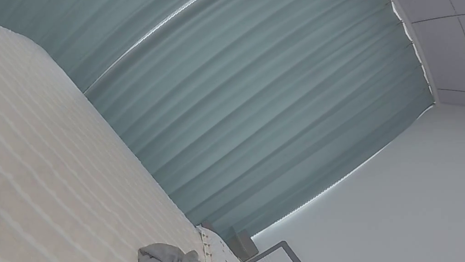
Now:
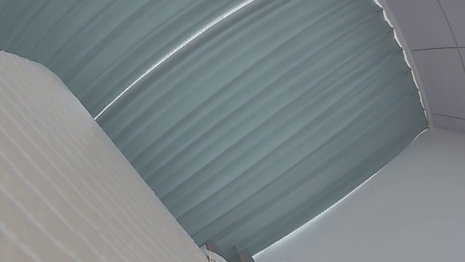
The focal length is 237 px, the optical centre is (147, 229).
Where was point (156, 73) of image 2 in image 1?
[145, 46]
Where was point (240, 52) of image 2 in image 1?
[231, 23]
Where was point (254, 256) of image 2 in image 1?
[253, 237]
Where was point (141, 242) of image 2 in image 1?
[110, 193]
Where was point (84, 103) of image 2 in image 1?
[71, 76]
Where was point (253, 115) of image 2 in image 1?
[247, 86]
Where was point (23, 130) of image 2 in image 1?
out of view
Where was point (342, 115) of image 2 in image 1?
[342, 87]
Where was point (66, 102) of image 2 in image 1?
[47, 69]
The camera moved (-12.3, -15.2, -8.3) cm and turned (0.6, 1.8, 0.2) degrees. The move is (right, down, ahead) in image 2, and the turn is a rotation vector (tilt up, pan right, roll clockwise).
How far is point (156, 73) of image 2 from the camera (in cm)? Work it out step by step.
Same point in image 1: (145, 46)
Lens distortion: too large to triangulate
Estimated depth ≈ 144.5 cm
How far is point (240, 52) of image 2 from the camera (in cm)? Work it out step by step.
Same point in image 1: (231, 23)
Lens distortion: too large to triangulate
Estimated depth ≈ 132.5 cm
